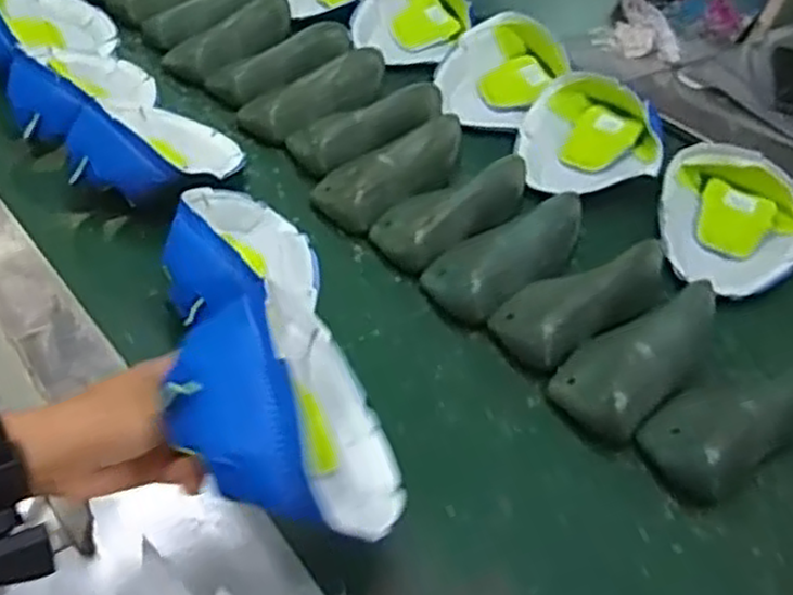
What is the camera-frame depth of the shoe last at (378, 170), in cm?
95.2
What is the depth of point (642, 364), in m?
0.738
